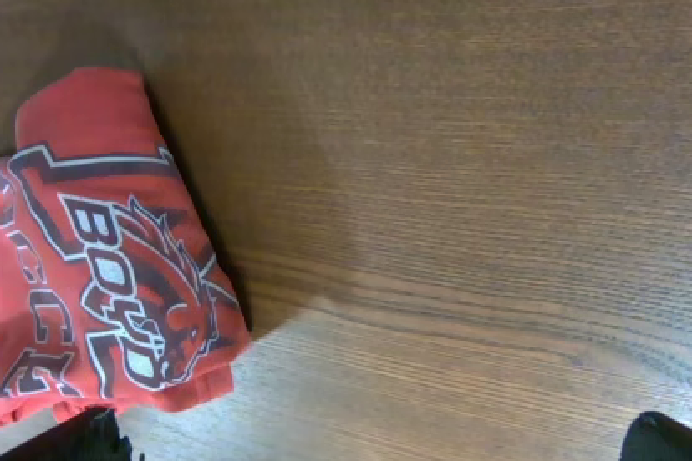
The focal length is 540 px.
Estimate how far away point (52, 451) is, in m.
0.075
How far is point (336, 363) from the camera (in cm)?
30.1
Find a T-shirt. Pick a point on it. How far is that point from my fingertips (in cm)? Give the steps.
Where the fingertips would meet: at (371, 437), depth ≈ 9.5 cm
T-shirt: at (101, 321), depth ≈ 26.6 cm
Forward = object depth − fingertip depth = 26.6 − 9.5 = 17.1 cm
Right of the fingertips ≈ -13.4 cm
Down from the fingertips ≈ 0.6 cm
Straight-line distance = √(forward² + right² + down²) = √(17.1² + (-13.4)² + 0.6²) = 21.7 cm
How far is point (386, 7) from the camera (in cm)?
23.8
